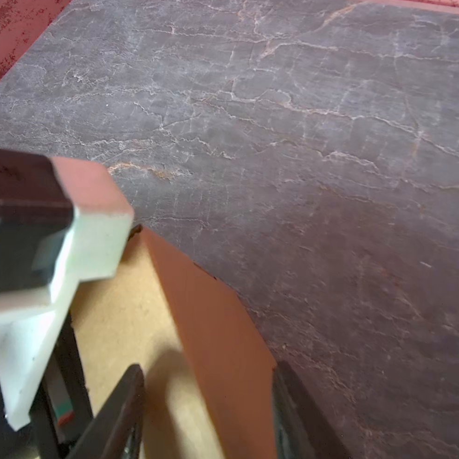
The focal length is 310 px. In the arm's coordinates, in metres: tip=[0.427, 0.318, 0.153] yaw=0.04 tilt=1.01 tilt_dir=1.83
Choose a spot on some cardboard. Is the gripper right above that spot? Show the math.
Cardboard: at (164, 318)
Where the gripper would land: (200, 383)
Gap right in the image ~ -0.010 m
Gap up in the image ~ 0.017 m
Image right, in the arm's axes = (cos(yaw), sin(yaw)) = (cos(0.04), sin(0.04)) = (0.999, 0.040)
Image up, in the arm's axes = (-sin(yaw), cos(yaw)) = (-0.040, 0.999)
Move = gap right * image right + gap up * image up = -0.010 * (0.999, 0.040) + 0.017 * (-0.040, 0.999) = (-0.011, 0.017) m
Goal = tip + move = (0.427, 0.318) + (-0.011, 0.017) = (0.416, 0.335) m
Length of the move = sqrt((-0.011)**2 + 0.017**2) = 0.02025 m
Lined up (within 0.02 m)? 0.02025 >= 0.02, so no
